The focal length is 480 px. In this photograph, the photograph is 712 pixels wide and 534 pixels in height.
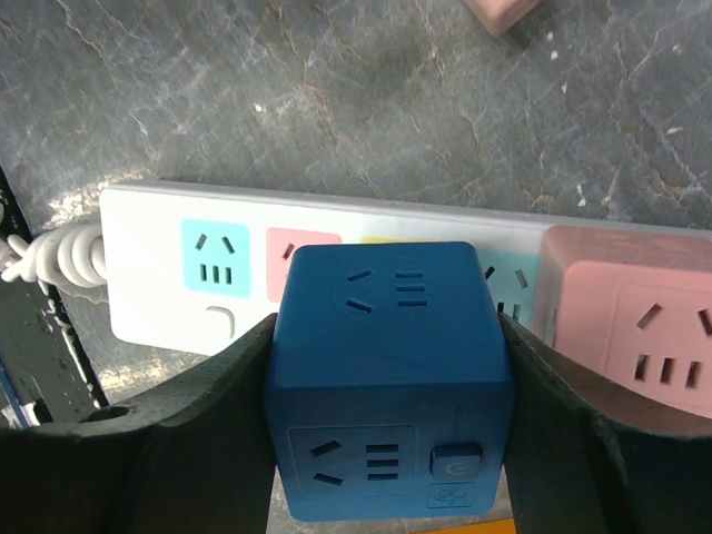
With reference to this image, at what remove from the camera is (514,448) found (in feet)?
0.370

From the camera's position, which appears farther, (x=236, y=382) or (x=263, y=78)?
(x=263, y=78)

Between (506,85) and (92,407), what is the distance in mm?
298

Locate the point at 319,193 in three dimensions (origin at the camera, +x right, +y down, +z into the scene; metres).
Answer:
(-0.016, -0.035, 0.230)

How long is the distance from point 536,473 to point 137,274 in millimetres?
201

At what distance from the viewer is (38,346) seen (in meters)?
0.307

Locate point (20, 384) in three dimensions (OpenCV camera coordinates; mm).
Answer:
(-210, 74, 319)

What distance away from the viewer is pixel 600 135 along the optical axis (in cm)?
18.8

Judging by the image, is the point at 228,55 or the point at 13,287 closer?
the point at 228,55

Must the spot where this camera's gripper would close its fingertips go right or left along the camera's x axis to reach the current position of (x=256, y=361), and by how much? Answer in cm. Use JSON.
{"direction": "left", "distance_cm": 3.3}

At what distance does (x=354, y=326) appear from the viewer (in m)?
0.122

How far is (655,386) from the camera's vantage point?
12.0cm

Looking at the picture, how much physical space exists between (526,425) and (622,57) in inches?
6.13

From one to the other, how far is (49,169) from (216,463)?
251 millimetres

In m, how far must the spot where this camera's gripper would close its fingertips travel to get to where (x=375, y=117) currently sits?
0.106

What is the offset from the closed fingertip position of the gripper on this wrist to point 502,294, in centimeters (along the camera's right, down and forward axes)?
(4.7, -0.7, 3.6)

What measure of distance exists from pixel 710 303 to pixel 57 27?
0.303 meters

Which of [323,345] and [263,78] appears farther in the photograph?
[263,78]

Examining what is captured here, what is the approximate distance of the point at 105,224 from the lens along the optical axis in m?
0.233

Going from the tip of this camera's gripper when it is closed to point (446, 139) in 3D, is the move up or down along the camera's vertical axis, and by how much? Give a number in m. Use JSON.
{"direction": "up", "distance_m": 0.073}

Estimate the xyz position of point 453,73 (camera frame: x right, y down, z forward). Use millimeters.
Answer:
(41, -82, 200)

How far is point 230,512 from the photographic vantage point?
0.304 ft

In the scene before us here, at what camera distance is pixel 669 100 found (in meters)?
0.178

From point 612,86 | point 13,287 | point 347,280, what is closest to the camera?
point 347,280

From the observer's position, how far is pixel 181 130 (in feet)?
0.802

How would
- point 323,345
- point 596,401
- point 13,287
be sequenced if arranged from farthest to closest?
1. point 13,287
2. point 323,345
3. point 596,401

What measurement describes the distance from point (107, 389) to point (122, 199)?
0.135 metres
